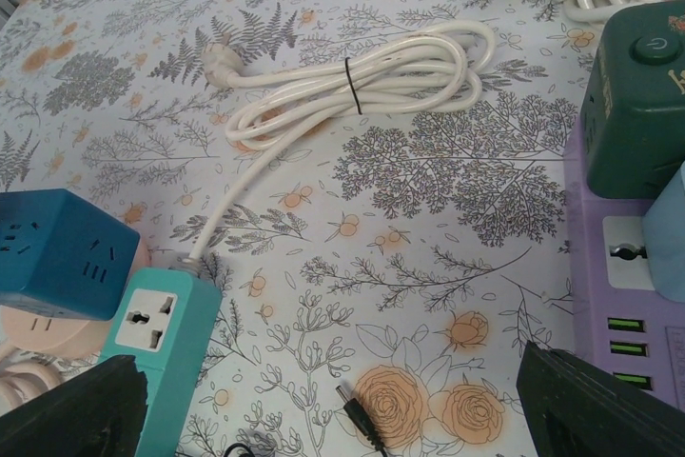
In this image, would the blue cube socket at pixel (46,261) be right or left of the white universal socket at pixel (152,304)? left
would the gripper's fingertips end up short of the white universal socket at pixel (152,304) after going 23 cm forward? nope
